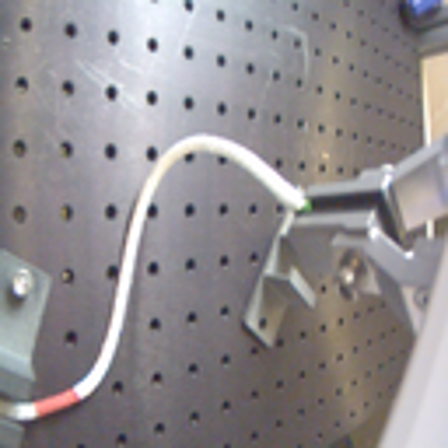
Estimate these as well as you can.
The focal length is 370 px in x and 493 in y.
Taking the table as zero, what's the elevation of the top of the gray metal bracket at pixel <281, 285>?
2.9 cm.
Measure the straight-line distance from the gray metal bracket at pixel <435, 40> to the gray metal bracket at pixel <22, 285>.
49.5 cm.
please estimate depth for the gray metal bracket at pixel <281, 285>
24.5 cm.
